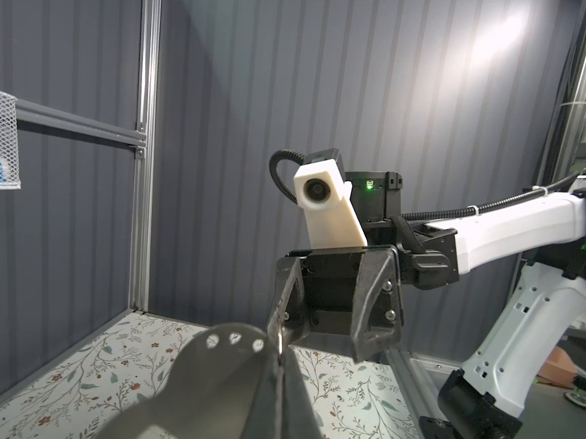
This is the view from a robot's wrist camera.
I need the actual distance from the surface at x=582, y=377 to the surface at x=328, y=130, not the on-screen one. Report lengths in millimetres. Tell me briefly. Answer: 855 millimetres or so.
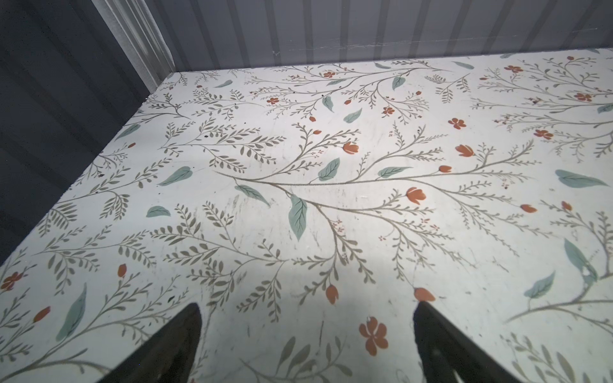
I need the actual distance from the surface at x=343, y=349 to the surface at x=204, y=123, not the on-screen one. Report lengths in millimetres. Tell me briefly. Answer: 259 millimetres or so.
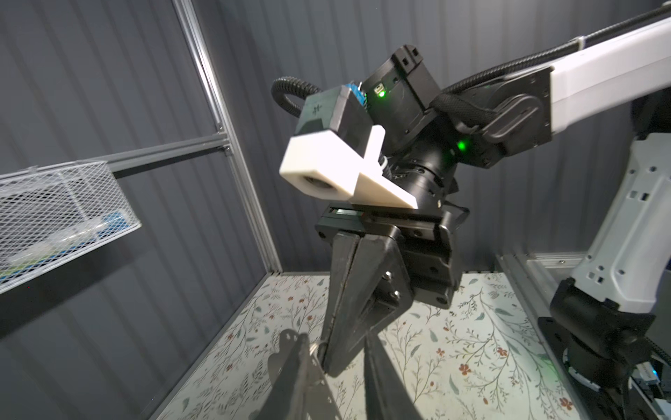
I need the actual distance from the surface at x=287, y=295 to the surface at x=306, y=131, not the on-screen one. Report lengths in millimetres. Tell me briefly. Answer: 664 millimetres or so.
